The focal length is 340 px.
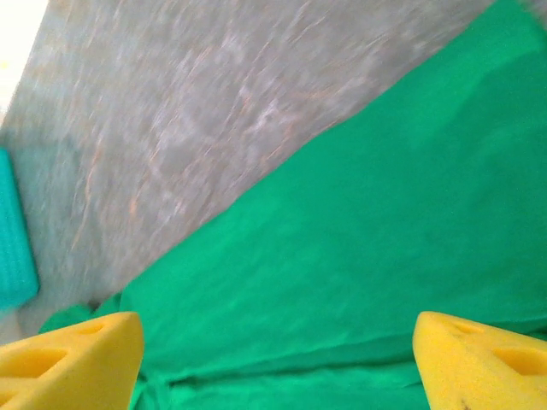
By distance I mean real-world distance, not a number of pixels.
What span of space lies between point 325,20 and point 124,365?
0.212 m

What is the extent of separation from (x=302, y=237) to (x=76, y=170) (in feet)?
1.213

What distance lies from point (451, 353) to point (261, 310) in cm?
19.3

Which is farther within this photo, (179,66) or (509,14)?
(179,66)

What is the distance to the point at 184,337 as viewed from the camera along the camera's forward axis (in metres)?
0.311

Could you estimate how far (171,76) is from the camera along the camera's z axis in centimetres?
30.8

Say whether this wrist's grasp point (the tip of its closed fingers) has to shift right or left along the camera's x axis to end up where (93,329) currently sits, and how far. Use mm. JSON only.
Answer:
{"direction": "left", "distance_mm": 45}

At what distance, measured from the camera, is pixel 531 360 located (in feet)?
0.231

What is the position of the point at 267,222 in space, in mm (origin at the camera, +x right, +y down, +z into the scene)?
(-7, 15, 245)

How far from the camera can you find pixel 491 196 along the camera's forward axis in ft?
0.524

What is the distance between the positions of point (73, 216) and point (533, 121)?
1.689 feet

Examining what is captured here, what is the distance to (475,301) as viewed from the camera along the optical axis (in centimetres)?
16.7

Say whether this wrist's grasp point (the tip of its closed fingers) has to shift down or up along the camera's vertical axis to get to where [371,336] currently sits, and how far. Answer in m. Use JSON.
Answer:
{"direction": "down", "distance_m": 0.047}

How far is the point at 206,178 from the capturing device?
0.289 m

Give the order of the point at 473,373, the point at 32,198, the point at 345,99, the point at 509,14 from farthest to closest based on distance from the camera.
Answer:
the point at 32,198 → the point at 345,99 → the point at 509,14 → the point at 473,373

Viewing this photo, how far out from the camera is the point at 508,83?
15.1cm

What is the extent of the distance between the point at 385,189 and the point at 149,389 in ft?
1.084

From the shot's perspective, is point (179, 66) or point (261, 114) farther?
point (179, 66)

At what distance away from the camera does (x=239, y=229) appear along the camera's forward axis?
0.262 m

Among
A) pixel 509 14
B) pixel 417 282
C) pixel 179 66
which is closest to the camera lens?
pixel 509 14

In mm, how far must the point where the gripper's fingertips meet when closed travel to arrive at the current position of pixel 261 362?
192

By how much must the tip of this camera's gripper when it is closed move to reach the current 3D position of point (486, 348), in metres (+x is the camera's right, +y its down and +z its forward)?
(0.044, -0.004, -0.024)

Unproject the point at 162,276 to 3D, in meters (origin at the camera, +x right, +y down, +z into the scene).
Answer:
(-0.111, 0.072, 0.325)

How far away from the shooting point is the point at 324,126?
0.216 m

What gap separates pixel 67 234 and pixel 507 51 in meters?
0.541

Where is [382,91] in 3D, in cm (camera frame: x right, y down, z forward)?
(6.1, -6.3, 19.1)
